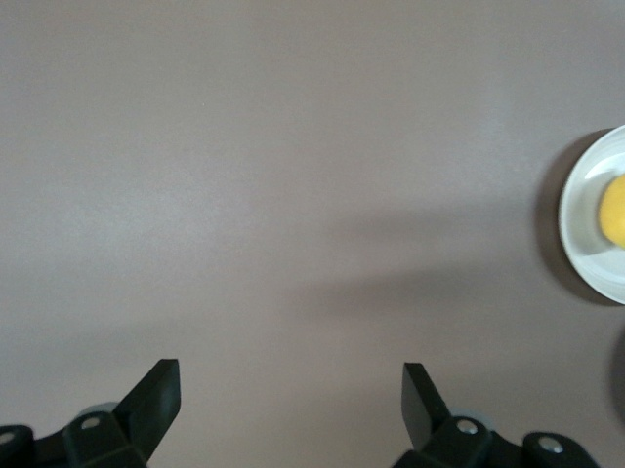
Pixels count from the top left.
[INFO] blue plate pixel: No blue plate in this image.
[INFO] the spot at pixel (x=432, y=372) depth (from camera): 41.7 centimeters.
